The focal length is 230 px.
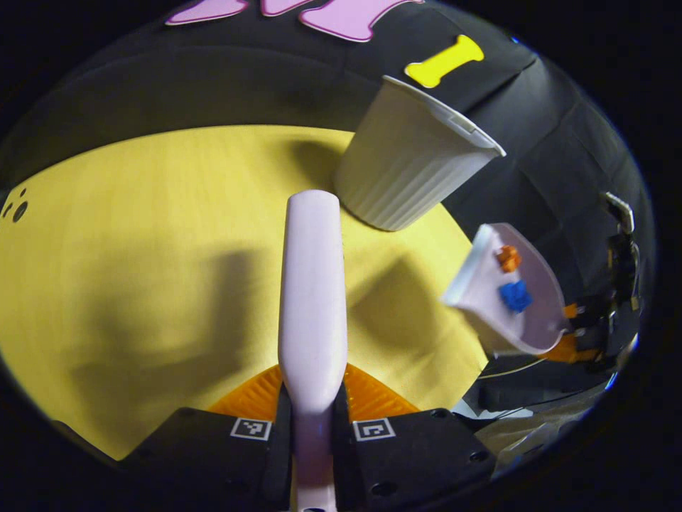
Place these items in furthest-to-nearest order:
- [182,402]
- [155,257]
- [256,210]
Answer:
[256,210]
[155,257]
[182,402]

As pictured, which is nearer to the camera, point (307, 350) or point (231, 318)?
point (307, 350)

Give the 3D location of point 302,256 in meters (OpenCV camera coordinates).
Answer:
(-0.020, 0.000, 0.116)

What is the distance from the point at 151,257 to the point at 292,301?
0.197 meters

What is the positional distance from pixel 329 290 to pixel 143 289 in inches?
7.90

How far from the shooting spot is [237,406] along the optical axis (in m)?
0.073

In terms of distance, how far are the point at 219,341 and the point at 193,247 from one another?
12.1 cm

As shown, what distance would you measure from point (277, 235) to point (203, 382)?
0.682 feet

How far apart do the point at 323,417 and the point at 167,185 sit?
32.7cm

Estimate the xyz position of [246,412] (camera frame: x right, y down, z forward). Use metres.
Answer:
(-0.038, 0.078, 0.070)

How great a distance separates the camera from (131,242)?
0.576 ft

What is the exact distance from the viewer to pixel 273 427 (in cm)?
6.0

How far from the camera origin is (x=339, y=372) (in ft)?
0.310

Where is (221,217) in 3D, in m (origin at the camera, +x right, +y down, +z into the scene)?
(-0.143, -0.055, 0.244)

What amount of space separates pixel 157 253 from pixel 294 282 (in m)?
0.192

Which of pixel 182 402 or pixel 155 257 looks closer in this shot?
pixel 182 402

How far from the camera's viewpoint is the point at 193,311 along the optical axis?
18.3 centimetres

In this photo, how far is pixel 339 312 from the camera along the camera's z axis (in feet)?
0.355

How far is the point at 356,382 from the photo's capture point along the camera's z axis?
0.103 m

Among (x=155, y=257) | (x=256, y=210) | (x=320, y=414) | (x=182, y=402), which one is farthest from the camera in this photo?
(x=256, y=210)

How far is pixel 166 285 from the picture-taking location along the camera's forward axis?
17.9 centimetres

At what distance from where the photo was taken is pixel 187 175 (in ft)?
0.794

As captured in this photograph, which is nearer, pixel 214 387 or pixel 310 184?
pixel 214 387
